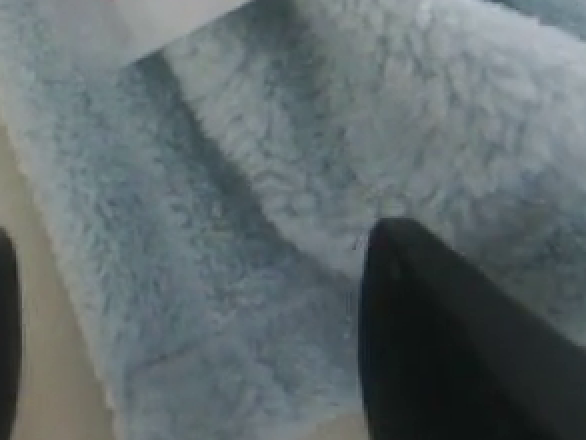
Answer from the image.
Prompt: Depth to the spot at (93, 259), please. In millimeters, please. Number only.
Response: 143

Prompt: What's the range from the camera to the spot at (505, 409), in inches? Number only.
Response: 3.2

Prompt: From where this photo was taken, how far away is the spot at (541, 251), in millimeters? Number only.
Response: 139

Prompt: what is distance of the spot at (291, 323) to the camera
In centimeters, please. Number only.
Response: 15.6

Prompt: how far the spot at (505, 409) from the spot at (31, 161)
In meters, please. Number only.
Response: 0.082

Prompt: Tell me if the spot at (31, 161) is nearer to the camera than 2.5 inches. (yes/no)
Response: no

